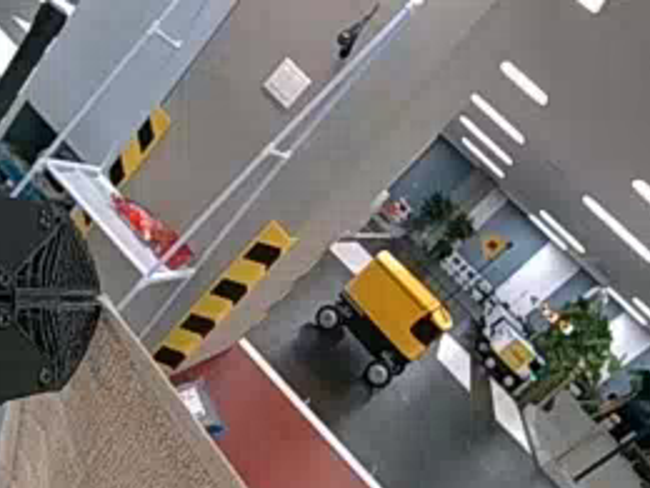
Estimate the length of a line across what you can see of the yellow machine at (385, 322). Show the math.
True span: about 68.6 cm
Opposite edges: (351, 284), (416, 356)
Apparent span = sqrt((416 - 351)^2 + (356 - 284)^2) = 97 px
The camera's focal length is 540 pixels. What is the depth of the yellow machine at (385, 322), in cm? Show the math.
Distance from the camera = focal length * true span / apparent span = 540 * 68.6 / 97 = 381.9 cm
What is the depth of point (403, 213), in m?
9.42
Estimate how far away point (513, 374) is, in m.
8.09
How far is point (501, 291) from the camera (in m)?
9.29
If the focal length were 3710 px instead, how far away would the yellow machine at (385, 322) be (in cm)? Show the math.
Distance from the camera = focal length * true span / apparent span = 3710 * 68.6 / 97 = 2623.8 cm
